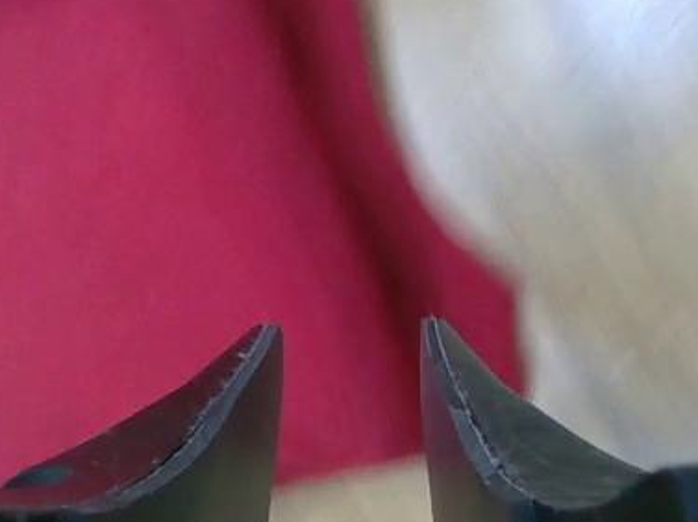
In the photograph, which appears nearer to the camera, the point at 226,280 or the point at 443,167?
the point at 443,167

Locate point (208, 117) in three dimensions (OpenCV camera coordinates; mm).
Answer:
(-49, -50, 255)

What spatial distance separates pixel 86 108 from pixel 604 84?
19.1 cm

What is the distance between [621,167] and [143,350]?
0.18 metres

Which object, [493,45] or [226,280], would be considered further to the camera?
[226,280]

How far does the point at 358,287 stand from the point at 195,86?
93 mm

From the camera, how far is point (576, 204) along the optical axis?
7.97 inches

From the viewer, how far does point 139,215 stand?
275mm

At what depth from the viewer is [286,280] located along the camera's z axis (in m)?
0.25

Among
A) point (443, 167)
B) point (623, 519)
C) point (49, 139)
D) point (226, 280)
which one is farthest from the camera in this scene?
point (49, 139)

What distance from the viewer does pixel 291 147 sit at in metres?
0.24

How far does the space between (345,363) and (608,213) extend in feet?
0.30

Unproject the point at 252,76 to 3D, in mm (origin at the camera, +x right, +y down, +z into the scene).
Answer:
(-32, -61, 243)

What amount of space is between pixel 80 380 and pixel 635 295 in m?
0.21

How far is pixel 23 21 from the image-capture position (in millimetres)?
291

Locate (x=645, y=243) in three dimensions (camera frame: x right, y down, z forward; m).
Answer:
(0.080, -0.005, 0.195)

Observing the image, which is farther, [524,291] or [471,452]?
[524,291]

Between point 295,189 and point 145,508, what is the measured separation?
0.18 m

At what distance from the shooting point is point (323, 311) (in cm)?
23.8

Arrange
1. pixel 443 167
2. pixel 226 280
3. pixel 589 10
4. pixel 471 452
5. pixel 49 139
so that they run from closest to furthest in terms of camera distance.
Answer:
pixel 471 452, pixel 589 10, pixel 443 167, pixel 226 280, pixel 49 139

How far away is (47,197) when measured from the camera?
0.971 ft

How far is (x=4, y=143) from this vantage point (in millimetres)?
303

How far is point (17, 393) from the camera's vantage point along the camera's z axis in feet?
1.03
